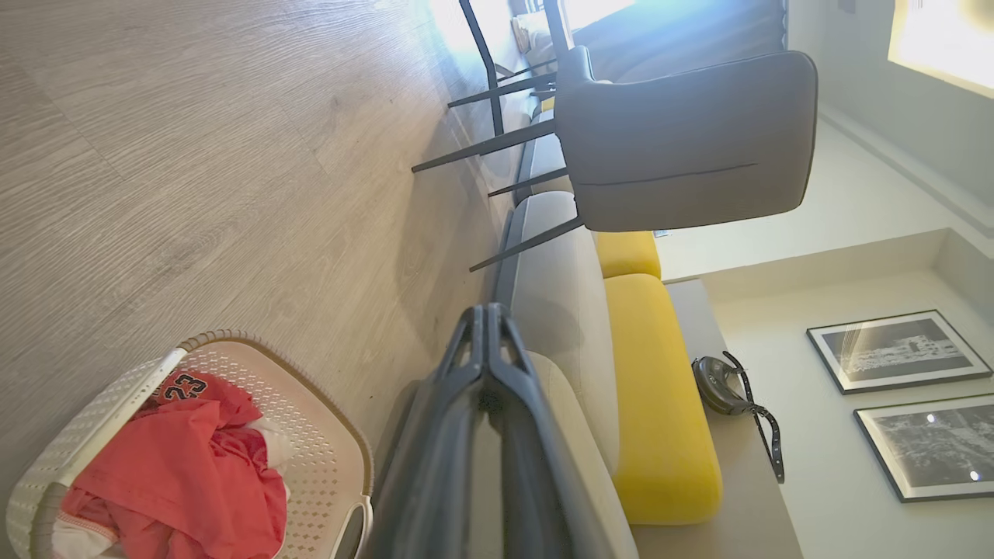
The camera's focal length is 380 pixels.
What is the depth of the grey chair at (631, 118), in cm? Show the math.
Actual size ~ 82.6 cm
Opposite edges: (450, 153), (817, 84)
Size in pixels = sqrt((817 - 450)**2 + (153 - 84)**2) = 373 px
Depth = focal length * actual size / size in pixels = 380 * 82.6 / 373 = 84.2 cm
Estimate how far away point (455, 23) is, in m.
1.655
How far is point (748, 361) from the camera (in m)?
2.162
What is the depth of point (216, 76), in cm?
55.3
